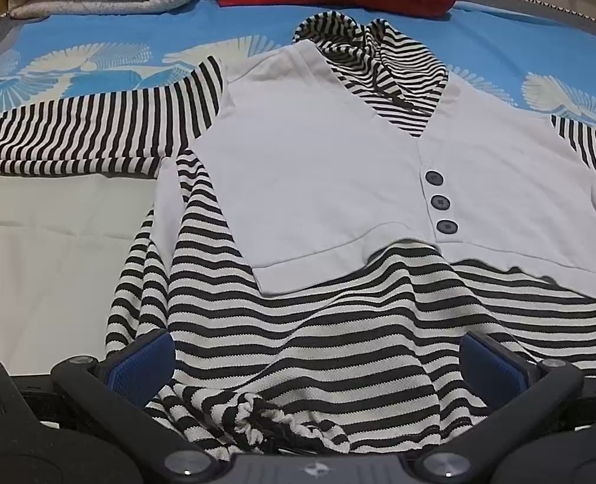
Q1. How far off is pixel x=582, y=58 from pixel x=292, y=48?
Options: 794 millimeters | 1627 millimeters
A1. 794 millimeters

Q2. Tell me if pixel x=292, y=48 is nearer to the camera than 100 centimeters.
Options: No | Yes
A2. Yes

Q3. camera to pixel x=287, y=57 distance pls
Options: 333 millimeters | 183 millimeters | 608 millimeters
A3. 608 millimeters

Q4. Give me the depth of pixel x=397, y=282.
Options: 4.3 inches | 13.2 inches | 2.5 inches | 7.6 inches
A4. 13.2 inches

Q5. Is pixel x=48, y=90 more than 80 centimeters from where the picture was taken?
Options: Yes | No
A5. No

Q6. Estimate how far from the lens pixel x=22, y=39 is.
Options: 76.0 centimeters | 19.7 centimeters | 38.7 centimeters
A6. 76.0 centimeters

